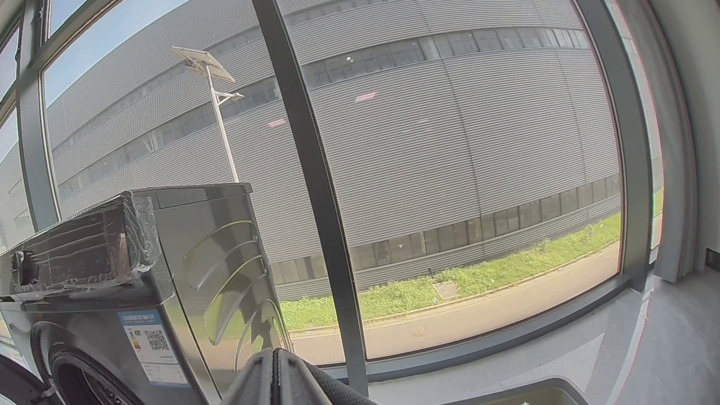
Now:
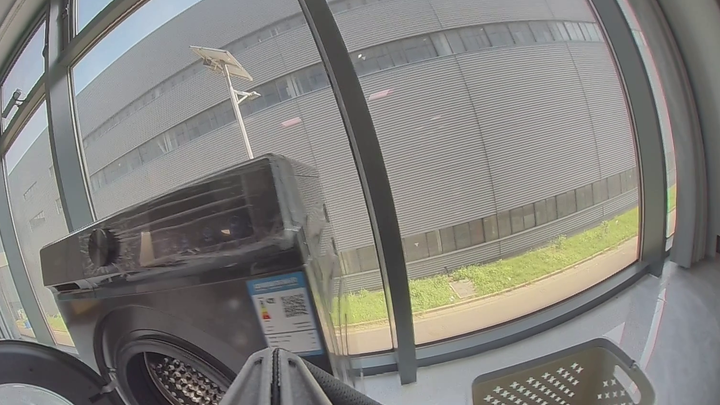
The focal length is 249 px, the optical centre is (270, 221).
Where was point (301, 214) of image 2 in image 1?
[155, 252]
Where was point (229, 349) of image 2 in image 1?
[119, 371]
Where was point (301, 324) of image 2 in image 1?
[166, 358]
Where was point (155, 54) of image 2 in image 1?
[117, 61]
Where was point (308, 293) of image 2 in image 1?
[167, 330]
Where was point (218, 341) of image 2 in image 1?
[111, 362]
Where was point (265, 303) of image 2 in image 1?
[134, 334]
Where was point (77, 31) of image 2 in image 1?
[49, 35]
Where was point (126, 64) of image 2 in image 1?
[90, 70]
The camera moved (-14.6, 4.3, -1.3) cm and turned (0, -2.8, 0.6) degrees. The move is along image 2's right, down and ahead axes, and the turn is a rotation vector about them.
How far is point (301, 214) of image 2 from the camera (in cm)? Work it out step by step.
In image 1: (155, 252)
Lens distortion: small
Without the rotation = (155, 252) rotated by (0, 2.8, -0.6) degrees = (170, 252)
Disparity in x = 170 - 301 = -131 px
Pixels from centre = 170 - 270 = -100 px
Depth = (focal length * move right - pixels from centre * move ahead) / disparity = (249 * (-14.6) - (-100) * (-1.3)) / (-131) = (-3635.4 - 130) / (-131) = -3765.4 / (-131) = 28.7 cm
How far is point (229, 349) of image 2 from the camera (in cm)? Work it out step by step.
In image 1: (119, 371)
Lens distortion: too large to triangulate
Depth by eye ≈ 32.2 cm
